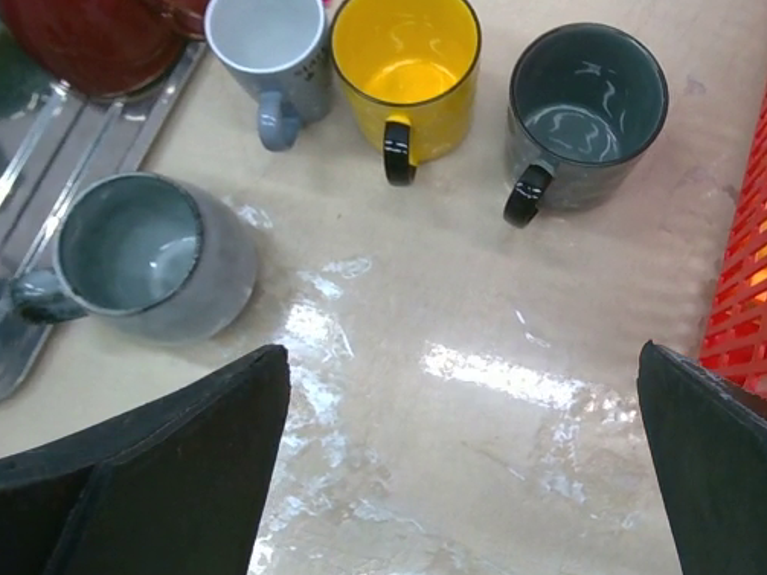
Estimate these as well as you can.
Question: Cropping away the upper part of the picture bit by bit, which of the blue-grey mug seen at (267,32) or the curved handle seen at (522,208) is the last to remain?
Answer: The curved handle

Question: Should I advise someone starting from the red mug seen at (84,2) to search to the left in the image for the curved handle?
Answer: No

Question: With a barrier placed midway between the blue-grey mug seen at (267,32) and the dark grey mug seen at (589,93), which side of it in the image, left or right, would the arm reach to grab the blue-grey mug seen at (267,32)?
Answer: Left

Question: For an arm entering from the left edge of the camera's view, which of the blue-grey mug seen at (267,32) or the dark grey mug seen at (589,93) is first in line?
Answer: The blue-grey mug

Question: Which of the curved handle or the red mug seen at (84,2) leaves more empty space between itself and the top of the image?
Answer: The curved handle

